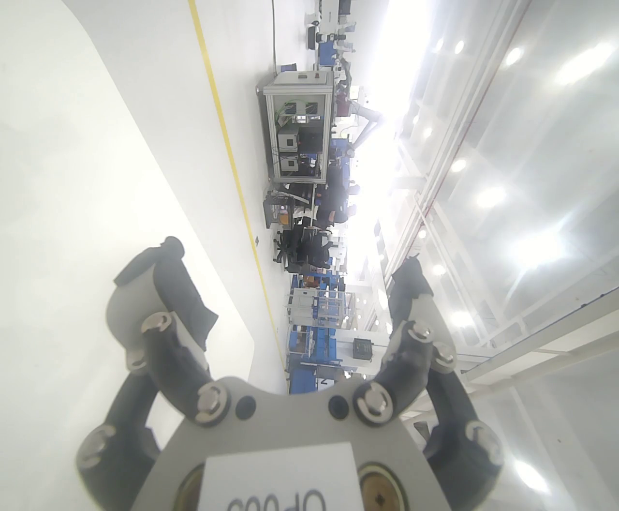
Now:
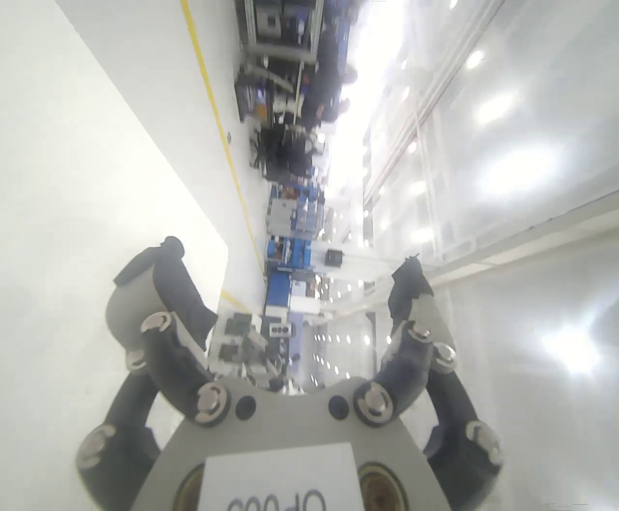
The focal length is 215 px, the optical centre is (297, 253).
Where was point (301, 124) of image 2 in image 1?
[317, 225]
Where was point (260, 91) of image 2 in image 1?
[283, 206]
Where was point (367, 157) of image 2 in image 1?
[381, 245]
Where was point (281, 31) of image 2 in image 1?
[298, 167]
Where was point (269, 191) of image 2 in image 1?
[290, 281]
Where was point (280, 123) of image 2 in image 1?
[299, 224]
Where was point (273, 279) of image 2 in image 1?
[296, 376]
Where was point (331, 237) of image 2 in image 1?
[356, 324]
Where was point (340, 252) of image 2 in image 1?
[369, 341]
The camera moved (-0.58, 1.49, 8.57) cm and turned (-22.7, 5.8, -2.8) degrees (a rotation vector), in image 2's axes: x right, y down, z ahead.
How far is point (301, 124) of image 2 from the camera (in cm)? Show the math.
Match in image 1: (317, 225)
Lens distortion: small
Corrected for the turn = (317, 225) rotated by (22.7, -5.8, 2.8) degrees = (300, 129)
Disparity in y = 129 - 124 = 5 px, too small to triangulate
Estimated depth ≈ 318.3 cm
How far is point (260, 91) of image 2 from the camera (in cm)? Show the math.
Match in image 1: (283, 206)
Lens distortion: small
Corrected for the turn = (283, 206) rotated by (22.7, -5.8, 2.8) degrees = (261, 99)
Disparity in y = 99 - 91 = 8 px, too small to triangulate
Estimated depth ≈ 269.6 cm
